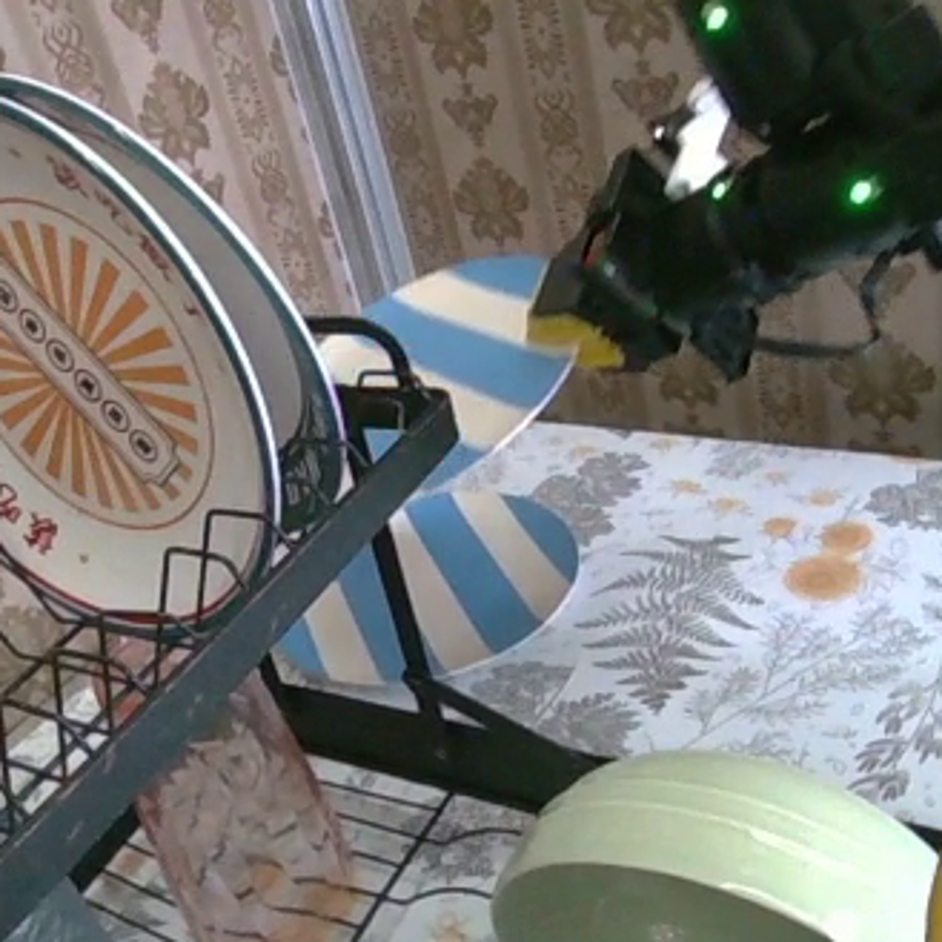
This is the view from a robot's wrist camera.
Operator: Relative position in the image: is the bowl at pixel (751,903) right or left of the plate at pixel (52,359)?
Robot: right
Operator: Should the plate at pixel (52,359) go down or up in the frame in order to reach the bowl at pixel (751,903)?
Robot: down
